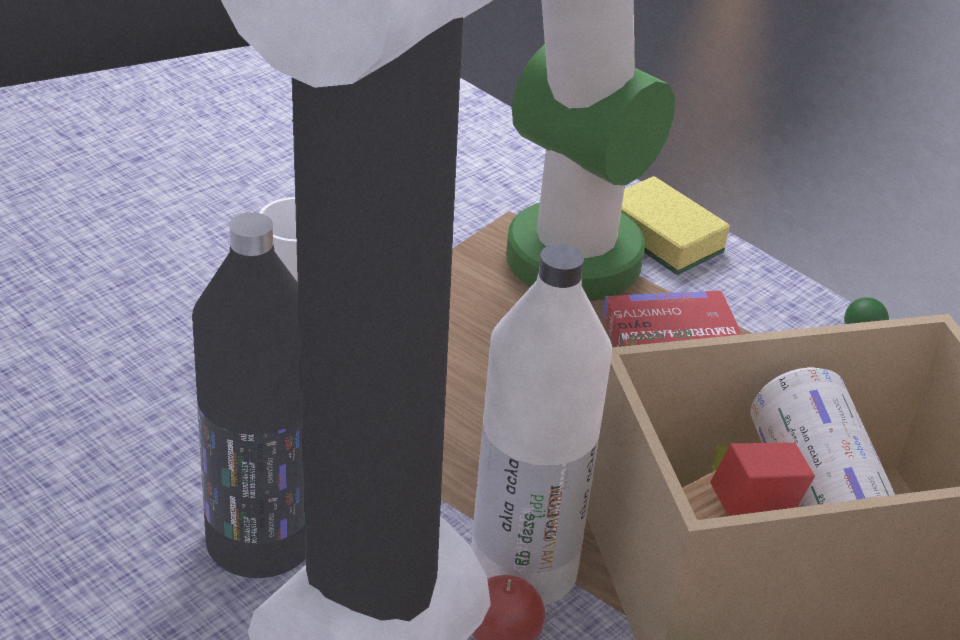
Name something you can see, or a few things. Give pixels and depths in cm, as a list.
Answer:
- block [761, 477]: 111.7 cm

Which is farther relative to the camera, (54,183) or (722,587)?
(54,183)

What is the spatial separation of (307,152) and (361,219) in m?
0.042

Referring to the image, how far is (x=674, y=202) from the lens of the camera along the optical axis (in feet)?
5.322

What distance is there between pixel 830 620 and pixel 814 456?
124 mm

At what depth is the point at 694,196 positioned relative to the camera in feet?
9.626

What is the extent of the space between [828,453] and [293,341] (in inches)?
16.10

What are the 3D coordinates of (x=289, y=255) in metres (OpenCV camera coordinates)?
(-0.175, -0.059, 1.414)

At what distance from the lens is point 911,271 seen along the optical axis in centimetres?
278.8

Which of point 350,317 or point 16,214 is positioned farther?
point 16,214

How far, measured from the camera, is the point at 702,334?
4.806 feet

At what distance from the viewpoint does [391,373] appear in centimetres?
82.5

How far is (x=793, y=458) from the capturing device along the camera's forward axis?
1142mm

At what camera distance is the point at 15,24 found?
805 millimetres

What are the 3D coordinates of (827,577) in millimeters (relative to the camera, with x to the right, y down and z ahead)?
(254, 188, 1125)

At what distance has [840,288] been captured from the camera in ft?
8.961

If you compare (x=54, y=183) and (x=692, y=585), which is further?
(x=54, y=183)

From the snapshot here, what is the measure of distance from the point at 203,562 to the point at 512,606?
0.853 feet
